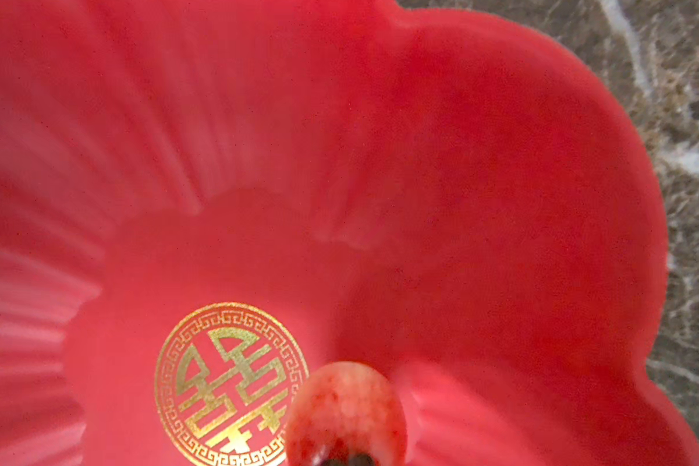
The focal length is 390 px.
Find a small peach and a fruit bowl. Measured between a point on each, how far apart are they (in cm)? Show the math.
Small peach: at (341, 412), depth ≈ 10.0 cm
Fruit bowl: at (545, 89), depth ≈ 8.3 cm
Offset across the image ≈ 8.2 cm
Depth offset = 10.0 − 8.3 = 1.7 cm
Straight-line distance = √(offset across the image² + depth offset²) = √(8.2² + 1.7²) = 8.4 cm
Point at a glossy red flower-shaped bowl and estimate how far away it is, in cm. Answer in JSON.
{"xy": [212, 89], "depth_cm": 12.1}
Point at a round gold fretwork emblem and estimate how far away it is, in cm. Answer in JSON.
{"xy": [207, 388], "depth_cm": 14.5}
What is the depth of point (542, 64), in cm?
8.1
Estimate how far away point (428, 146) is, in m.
0.106
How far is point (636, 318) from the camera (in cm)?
8.1
